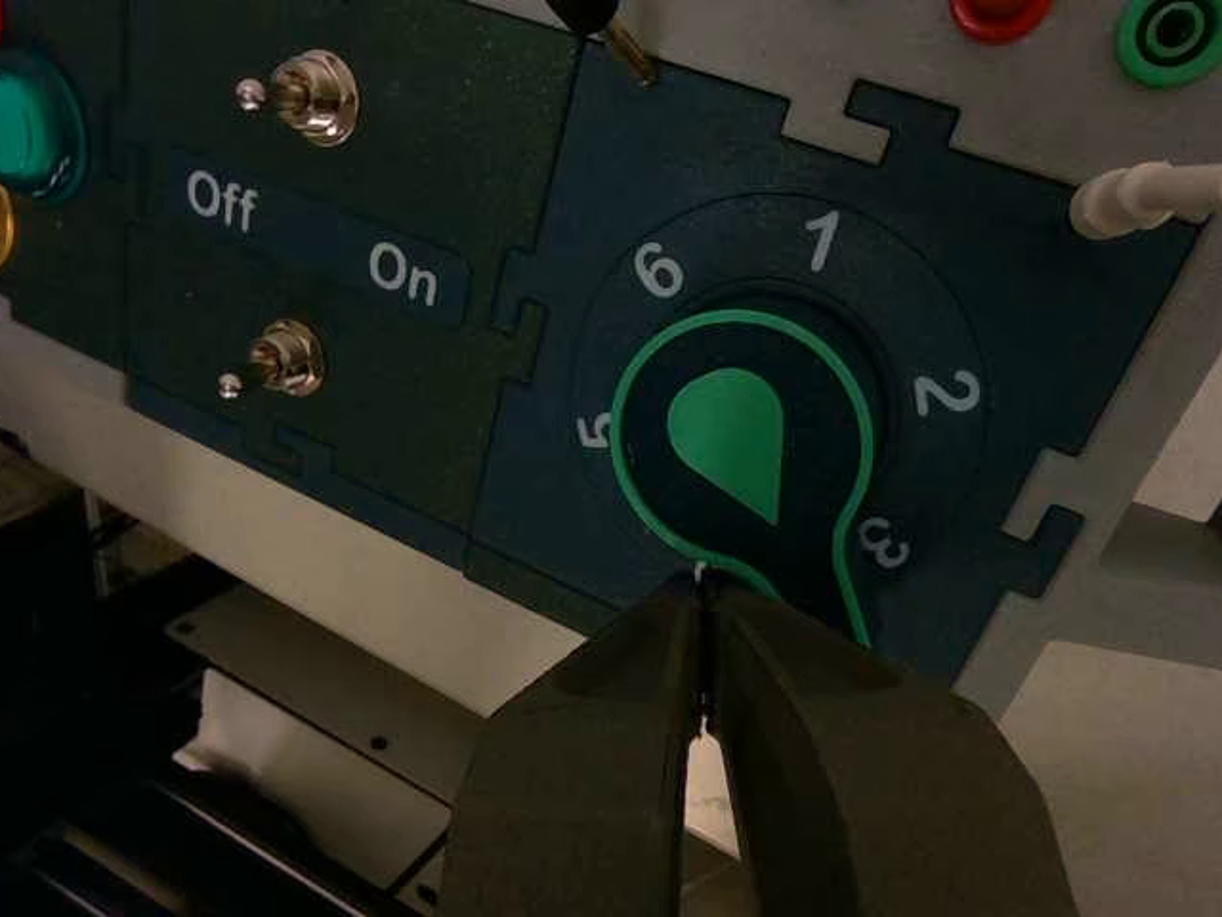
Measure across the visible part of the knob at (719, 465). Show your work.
Physical size ≈ 4.1 cm
Edge pixels: (613, 461), (872, 473)
Size in the image = √((872 - 613)² + (473 - 461)²) = 259 px
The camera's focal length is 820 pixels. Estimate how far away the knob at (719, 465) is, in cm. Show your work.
Depth = focal length × physical size / size in the image = 820 × 4.1 / 259 = 13.0 cm
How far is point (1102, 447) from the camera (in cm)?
12.8
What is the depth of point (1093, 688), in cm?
22.7
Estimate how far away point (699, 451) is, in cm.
12.8
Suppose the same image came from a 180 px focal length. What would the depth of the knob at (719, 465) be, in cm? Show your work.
Depth = focal length × physical size / size in the image = 180 × 4.1 / 259 = 2.8 cm
